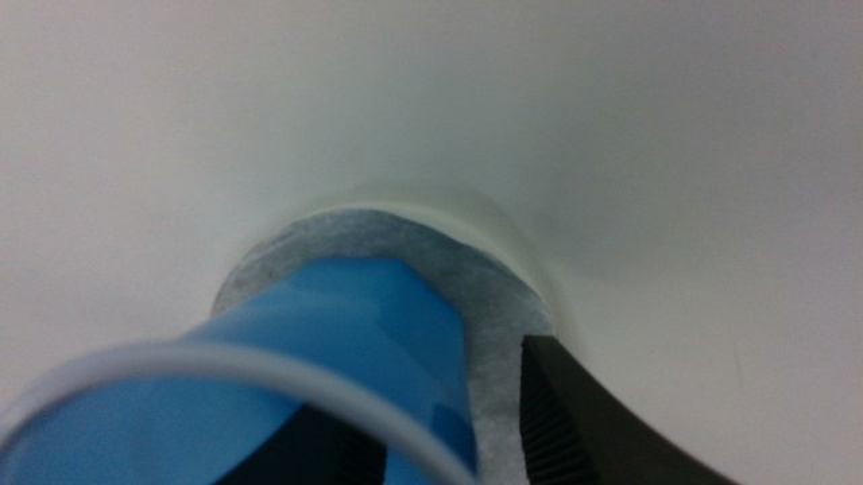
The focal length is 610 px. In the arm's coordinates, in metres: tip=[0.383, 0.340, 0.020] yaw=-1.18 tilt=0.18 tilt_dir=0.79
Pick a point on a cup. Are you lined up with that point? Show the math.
Cup: at (364, 336)
Spot straight below the gripper: (462, 380)
Offset right in the picture ≈ -0.020 m
Offset up in the picture ≈ 0.012 m
Picture right, in the arm's axes = (cos(yaw), sin(yaw)) = (cos(-1.18), sin(-1.18)) = (0.381, -0.925)
Picture up, in the arm's axes = (-sin(yaw), cos(yaw)) = (0.925, 0.381)
Move = offset right × picture right + offset up × picture up = -0.020 × (0.381, -0.925) + 0.012 × (0.925, 0.381) = (0.003, 0.023) m
Goal = tip + move = (0.383, 0.340) + (0.003, 0.023) = (0.386, 0.363) m
Length of the move = √(0.003² + 0.023²) = 0.023 m
Lined up (within 0.02 m)? 0.023 ≥ 0.02, so no
